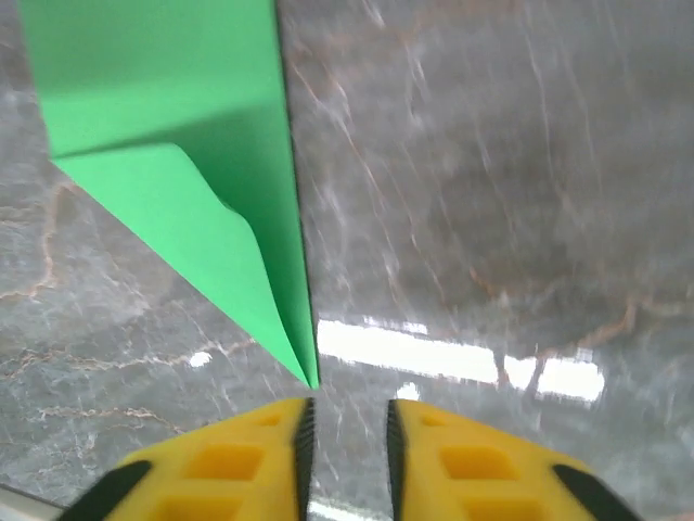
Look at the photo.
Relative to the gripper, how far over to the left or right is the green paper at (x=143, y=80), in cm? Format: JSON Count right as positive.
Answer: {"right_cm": -7.5}
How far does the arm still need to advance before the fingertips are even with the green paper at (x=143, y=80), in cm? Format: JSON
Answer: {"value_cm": 9.5}
